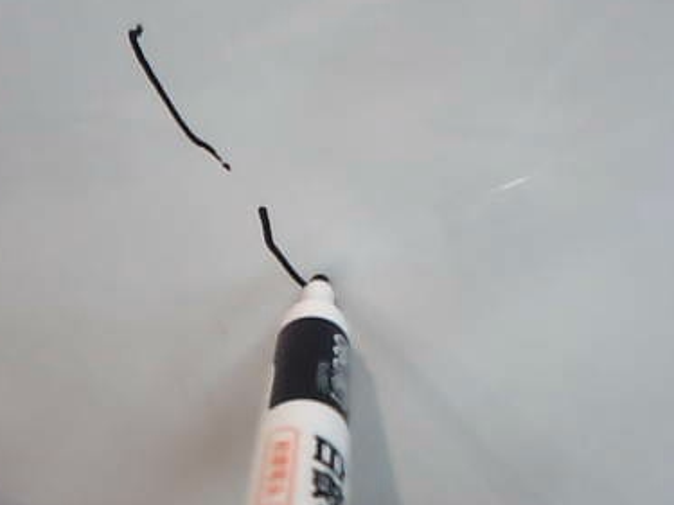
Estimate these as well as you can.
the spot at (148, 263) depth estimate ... 0.216 m
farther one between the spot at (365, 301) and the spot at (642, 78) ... The spot at (365, 301)
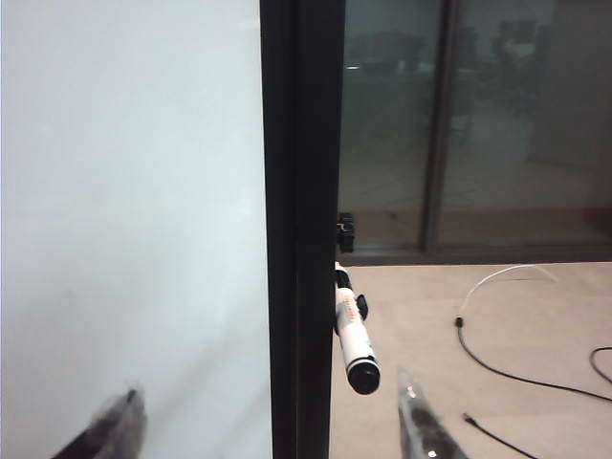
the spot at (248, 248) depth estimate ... 0.233 m
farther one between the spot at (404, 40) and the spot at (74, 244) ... The spot at (404, 40)
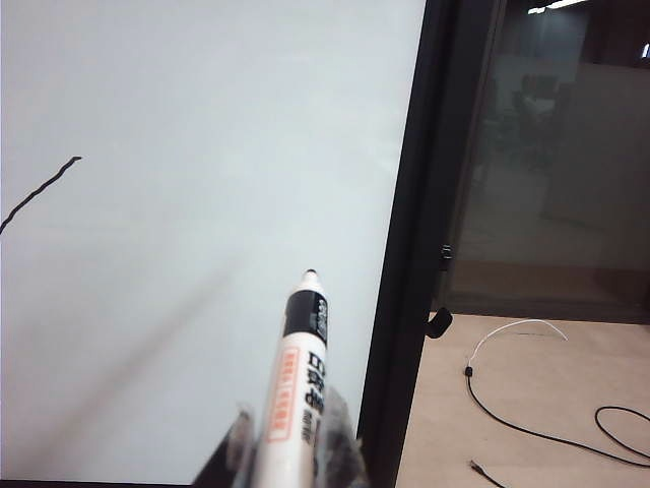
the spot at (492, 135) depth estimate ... 1.901 m
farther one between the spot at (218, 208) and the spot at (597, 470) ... The spot at (597, 470)
